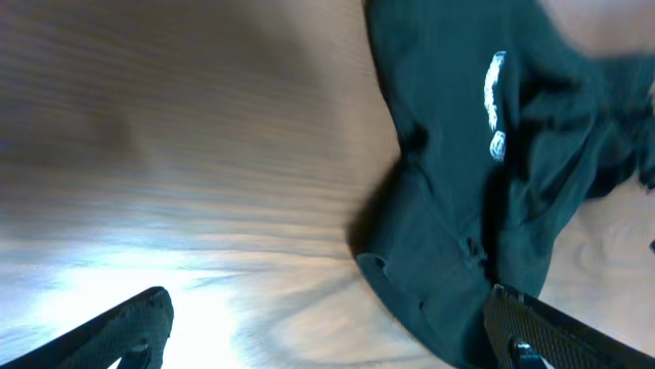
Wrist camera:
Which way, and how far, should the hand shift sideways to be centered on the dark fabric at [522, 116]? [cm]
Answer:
17.6 centimeters right.
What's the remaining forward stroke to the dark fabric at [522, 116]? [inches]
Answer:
Roughly 9.0 inches.
